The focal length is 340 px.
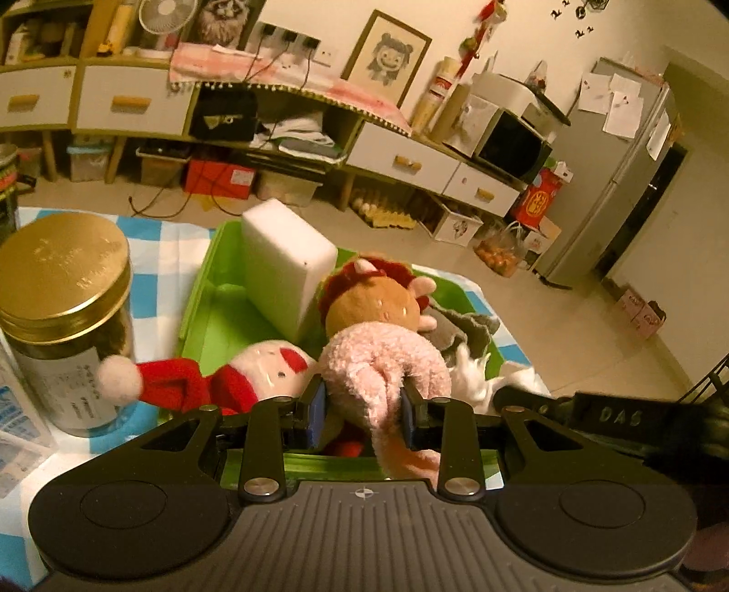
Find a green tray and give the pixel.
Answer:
(213,313)

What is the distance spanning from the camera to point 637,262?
2.651 m

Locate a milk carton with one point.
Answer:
[14,410]

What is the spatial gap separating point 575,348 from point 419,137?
1.201 m

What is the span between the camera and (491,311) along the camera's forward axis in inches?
19.45

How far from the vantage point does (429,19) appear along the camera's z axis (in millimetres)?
996

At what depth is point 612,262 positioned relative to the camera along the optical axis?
9.867 feet

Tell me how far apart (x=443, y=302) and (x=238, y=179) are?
88.8 cm

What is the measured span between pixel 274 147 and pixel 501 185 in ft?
3.385

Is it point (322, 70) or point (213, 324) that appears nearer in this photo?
point (213, 324)

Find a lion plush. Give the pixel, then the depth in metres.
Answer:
[374,310], 0.200 metres

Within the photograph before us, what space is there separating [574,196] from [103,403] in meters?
2.069

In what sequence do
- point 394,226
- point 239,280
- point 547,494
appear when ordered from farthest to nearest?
1. point 394,226
2. point 239,280
3. point 547,494

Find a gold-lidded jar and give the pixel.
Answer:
[63,318]

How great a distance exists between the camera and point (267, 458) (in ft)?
0.231

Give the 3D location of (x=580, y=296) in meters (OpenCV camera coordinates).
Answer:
(1.582, -0.083, 2.122)

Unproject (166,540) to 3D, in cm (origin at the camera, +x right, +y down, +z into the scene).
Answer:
(-3.3, 3.9, 4.0)

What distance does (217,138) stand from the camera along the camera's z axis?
0.829 metres

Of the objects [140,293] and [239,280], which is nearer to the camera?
[140,293]

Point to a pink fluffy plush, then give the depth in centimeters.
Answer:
[387, 364], 13.8 centimeters

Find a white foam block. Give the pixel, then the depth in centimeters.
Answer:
(283, 269), 21.5 centimeters

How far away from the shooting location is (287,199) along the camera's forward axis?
1128mm

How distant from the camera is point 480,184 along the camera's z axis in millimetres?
1366
